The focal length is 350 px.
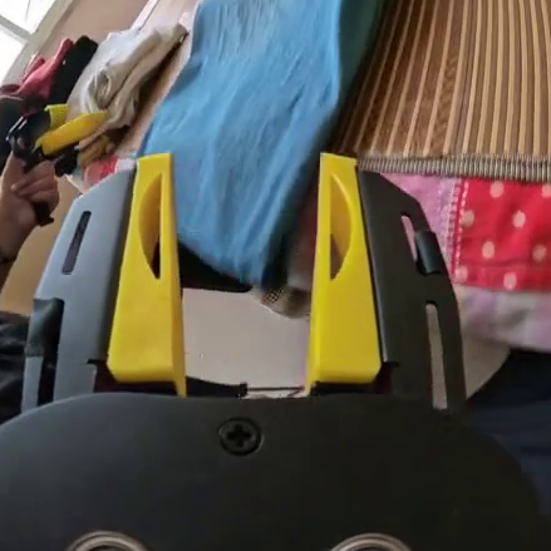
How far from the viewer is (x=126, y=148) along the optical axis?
1.920 feet

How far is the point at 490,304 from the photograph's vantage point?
195 mm

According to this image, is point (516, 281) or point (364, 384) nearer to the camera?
point (364, 384)

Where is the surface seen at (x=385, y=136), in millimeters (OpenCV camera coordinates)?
(81, -94, 232)

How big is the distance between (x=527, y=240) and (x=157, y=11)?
4.001 feet

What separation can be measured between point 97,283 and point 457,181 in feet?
0.652

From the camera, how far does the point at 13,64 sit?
1.249 m

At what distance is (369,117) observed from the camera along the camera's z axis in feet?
0.804

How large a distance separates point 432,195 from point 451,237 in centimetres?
2.9

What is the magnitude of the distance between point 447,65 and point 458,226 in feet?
0.388

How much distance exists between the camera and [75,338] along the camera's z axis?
6.7 cm

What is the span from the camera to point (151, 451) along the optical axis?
51 millimetres

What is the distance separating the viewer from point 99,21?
1315 mm

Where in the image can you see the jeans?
(271, 92)

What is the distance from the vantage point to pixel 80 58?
0.685m

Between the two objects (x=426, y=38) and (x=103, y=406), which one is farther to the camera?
(x=426, y=38)

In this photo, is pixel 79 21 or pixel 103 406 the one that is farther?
pixel 79 21

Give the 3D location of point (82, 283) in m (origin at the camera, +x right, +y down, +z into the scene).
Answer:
(-0.044, 0.004, 0.074)
